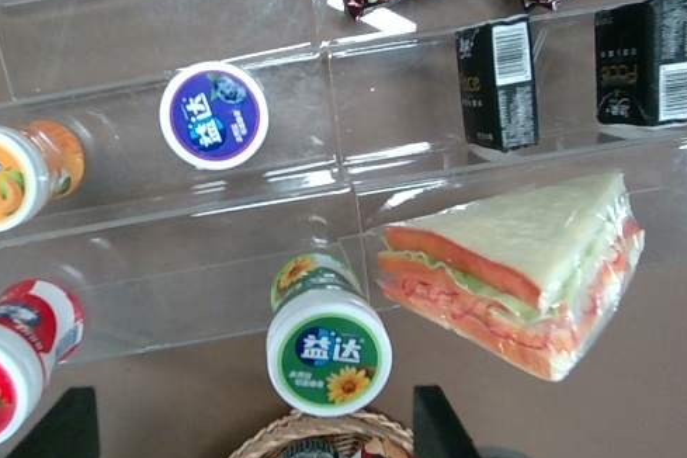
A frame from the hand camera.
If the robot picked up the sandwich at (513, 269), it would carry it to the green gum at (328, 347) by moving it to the left in the frame.
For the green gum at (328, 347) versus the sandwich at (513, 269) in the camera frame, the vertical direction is down.
